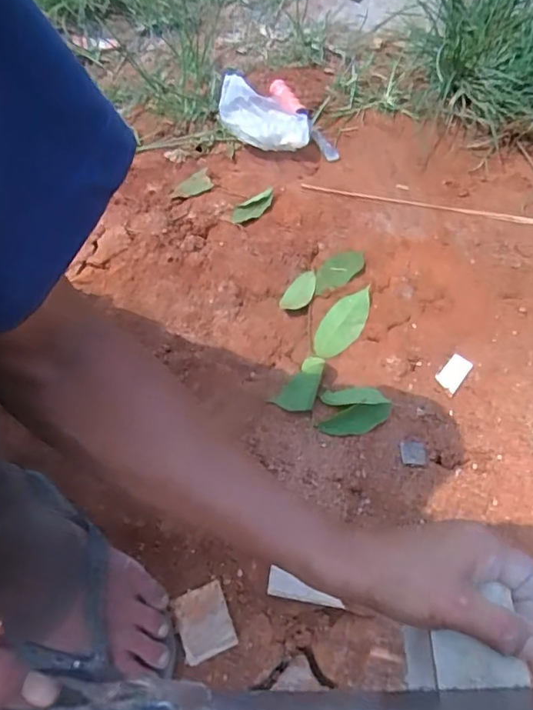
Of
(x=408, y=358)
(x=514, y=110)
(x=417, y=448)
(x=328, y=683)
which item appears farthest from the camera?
(x=514, y=110)

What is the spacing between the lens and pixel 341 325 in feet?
2.229

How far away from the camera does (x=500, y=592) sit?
354 mm

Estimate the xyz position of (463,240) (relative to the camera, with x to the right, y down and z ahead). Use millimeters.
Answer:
(283, -164, 764)

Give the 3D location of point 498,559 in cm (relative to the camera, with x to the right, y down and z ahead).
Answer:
(14.8, 13.0, 34.5)

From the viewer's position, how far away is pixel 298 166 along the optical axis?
0.873 m

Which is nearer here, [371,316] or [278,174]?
[371,316]

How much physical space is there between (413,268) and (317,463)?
1.008ft

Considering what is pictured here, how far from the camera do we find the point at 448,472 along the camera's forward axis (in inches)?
23.01

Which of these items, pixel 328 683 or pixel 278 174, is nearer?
pixel 328 683

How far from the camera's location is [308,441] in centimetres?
60.1

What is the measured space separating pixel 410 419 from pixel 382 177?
1.384 ft

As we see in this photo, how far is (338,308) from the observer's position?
2.275 ft

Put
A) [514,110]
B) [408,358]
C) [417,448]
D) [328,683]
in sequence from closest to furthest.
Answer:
[328,683] → [417,448] → [408,358] → [514,110]

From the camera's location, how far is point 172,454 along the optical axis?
345 mm

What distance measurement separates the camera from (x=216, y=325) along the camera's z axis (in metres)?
0.675

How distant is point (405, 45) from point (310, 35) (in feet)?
0.693

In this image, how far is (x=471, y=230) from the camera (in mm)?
778

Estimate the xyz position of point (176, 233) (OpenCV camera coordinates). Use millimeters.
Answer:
(-123, -170, 766)

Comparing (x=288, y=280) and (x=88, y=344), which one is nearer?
(x=88, y=344)

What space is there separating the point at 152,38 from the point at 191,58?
22.0 centimetres

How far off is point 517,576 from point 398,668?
20.2cm

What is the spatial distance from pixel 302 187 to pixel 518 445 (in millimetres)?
494
